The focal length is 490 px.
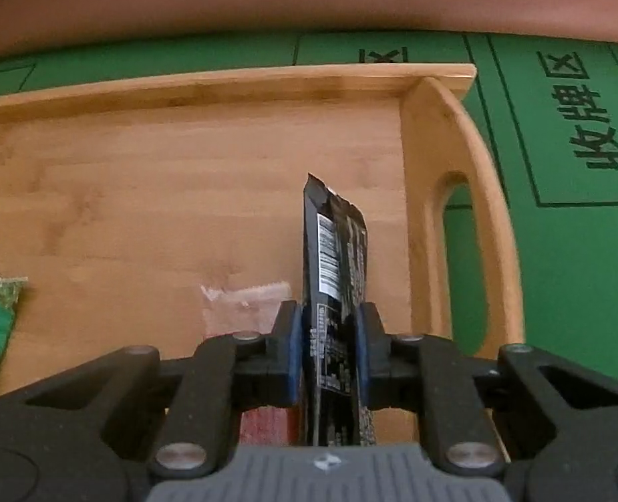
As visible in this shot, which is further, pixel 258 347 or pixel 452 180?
pixel 452 180

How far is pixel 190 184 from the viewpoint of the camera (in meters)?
0.248

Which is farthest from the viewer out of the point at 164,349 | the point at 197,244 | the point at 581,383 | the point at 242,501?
the point at 197,244

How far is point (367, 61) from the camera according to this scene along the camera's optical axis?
304 mm

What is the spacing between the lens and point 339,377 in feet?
0.424

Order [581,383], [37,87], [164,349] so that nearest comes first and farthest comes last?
[581,383], [164,349], [37,87]

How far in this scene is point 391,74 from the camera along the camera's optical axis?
0.254 metres

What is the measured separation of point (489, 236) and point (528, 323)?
51 mm

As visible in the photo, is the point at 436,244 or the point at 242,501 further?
the point at 436,244

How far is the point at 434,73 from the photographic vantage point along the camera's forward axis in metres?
0.250

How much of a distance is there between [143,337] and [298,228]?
0.278 feet

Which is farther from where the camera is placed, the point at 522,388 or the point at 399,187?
the point at 399,187

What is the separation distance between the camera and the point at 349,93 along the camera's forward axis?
0.869ft

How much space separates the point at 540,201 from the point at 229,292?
0.511ft

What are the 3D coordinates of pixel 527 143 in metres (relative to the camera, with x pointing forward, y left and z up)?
(0.251, -0.120, 0.057)

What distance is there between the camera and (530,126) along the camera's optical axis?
10.16 inches

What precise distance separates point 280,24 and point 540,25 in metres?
0.184

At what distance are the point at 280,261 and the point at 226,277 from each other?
0.025 meters

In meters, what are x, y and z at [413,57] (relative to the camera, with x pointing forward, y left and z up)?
(0.303, -0.068, 0.125)

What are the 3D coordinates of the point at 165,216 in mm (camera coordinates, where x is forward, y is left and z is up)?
(239, 71, 16)

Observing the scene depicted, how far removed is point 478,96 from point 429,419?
0.820 ft

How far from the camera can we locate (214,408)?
0.238 feet

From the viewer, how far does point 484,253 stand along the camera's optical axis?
175 millimetres
